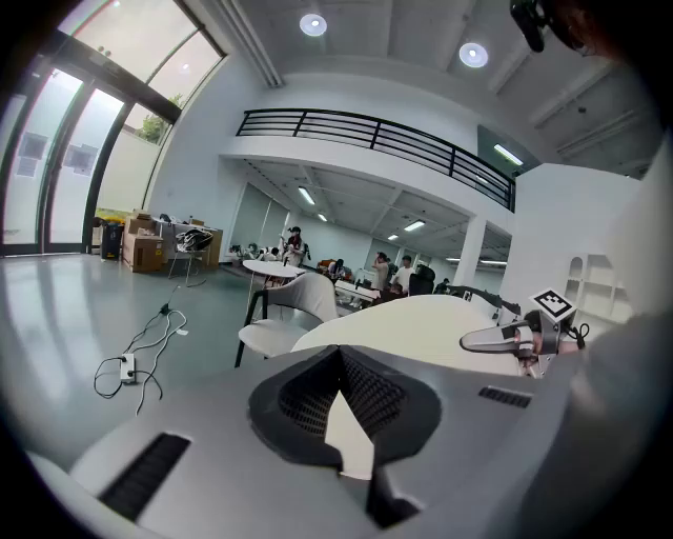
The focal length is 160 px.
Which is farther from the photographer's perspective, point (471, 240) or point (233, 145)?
point (233, 145)

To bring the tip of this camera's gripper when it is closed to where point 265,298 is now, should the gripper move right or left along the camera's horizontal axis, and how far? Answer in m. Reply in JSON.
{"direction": "left", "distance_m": 0.450}

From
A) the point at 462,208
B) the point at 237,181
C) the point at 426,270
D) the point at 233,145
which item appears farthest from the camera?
the point at 237,181

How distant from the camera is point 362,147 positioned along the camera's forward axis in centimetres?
226.0

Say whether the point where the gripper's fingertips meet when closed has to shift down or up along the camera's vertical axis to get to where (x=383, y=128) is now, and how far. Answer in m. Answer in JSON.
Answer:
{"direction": "up", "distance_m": 2.643}

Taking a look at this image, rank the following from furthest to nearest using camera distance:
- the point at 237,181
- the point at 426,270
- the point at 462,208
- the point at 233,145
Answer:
the point at 237,181
the point at 233,145
the point at 462,208
the point at 426,270

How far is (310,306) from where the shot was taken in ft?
3.42

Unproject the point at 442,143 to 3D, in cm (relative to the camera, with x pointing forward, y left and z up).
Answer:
(220.4, -196.6, 234.7)

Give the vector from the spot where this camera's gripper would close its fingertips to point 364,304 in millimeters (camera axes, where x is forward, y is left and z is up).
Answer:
(2685, -476, -600)

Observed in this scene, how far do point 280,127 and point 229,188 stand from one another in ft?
6.22

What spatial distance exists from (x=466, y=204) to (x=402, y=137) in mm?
1674

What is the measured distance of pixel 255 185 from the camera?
4.12 m

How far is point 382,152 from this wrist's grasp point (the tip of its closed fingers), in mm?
3003

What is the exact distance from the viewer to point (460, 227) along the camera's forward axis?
330.9 cm

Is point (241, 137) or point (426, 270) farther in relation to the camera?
point (241, 137)

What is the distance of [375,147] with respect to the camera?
2.42 metres

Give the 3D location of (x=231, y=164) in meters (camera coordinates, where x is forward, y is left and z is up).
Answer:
(3.008, 2.536, 2.498)

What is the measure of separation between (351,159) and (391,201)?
4.696 ft

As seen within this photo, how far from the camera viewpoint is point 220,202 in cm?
315.4

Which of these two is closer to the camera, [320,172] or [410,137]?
[410,137]

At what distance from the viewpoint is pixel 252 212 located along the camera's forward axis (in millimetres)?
4513

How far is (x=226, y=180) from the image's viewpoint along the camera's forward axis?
308.1cm

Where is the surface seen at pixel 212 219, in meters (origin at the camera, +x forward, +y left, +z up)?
(3.114, 2.942, 1.161)

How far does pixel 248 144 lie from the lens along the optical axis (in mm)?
2504

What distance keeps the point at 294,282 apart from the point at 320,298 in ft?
0.66

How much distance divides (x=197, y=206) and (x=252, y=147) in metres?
1.68

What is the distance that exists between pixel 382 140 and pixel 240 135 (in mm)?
3130
